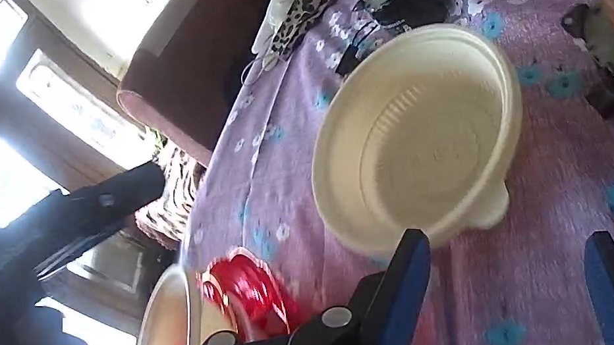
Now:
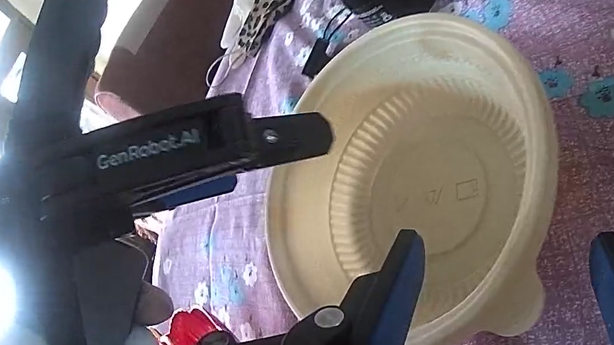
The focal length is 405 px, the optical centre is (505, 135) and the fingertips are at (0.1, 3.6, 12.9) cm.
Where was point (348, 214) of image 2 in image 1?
[374, 172]
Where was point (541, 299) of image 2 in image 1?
[504, 199]
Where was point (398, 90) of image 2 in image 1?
[414, 81]
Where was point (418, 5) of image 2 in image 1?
[431, 18]
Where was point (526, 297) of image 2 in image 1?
[496, 200]
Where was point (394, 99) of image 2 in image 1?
[411, 87]
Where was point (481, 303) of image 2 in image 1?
[464, 210]
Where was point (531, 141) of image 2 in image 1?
[505, 111]
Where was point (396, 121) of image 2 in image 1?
[412, 103]
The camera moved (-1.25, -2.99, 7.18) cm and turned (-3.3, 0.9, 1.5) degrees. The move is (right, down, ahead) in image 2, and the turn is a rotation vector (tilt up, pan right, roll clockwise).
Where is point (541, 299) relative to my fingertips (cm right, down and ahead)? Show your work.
Same point in image 1: (504, 199)
Lens distortion: small
With the camera's turn undone = (504, 199) rotated by (3.3, -0.9, -1.5) degrees = (499, 175)
Shift in y = 175 - 299 = -124 px
Pixels from centre = 175 - 135 = 40 px
Depth = (focal length * move down - pixels from centre * move ahead) / shift = (405 * (-2.99) - 40 * 7.18) / (-124) = (-1210.95 - 287.2) / (-124) = -1498.15 / (-124) = 12.1 cm
Right of the camera ~ 1.1 cm
Down from the camera ~ 5.2 cm
Offset = (right, down, depth) - fingertips = (1.1, 5.2, 12.1) - (0.1, 3.6, 12.9) = (1.0, 1.6, -0.8) cm
Is that point where the fingertips would close? maybe
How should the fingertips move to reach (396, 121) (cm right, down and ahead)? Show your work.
Same point in image 1: (412, 103)
Lens distortion: small
With the camera's turn undone = (412, 103) rotated by (3.3, -0.9, -1.5) degrees = (404, 82)
Shift in y = 82 - 121 = -39 px
Pixels from centre = 82 - 135 = -53 px
Depth = (focal length * move down - pixels from centre * move ahead) / shift = (405 * (-2.99) - (-53) * 7.18) / (-39) = (-1210.95 - (-380.54)) / (-39) = -830.41 / (-39) = 21.3 cm
Right of the camera ~ -5.9 cm
Down from the camera ~ -0.8 cm
Offset = (right, down, depth) - fingertips = (-5.9, -0.8, 21.3) - (0.1, 3.6, 12.9) = (-6.0, -4.4, 8.4) cm
Is that point where the fingertips would close? no
